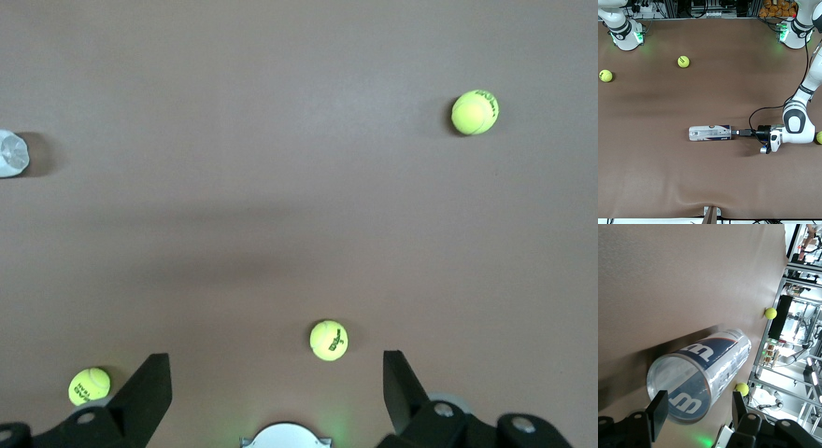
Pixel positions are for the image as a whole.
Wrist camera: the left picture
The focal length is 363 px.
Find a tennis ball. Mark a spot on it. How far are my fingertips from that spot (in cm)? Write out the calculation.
Where the fingertips would meet: pixel (277, 357), depth ≈ 16.4 cm
Tennis ball: pixel (328, 339), depth ≈ 62.9 cm
Ahead = object depth - fingertip depth = 62.9 - 16.4 = 46.5 cm
Right of the fingertips ≈ 5.8 cm
Down from the fingertips ≈ 14.0 cm
Distance = sqrt(ahead^2 + right^2 + down^2) = sqrt(46.5^2 + 5.8^2 + 14.0^2) = 48.9 cm
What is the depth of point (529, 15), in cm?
56.4
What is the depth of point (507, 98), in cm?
59.0
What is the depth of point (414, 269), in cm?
65.5
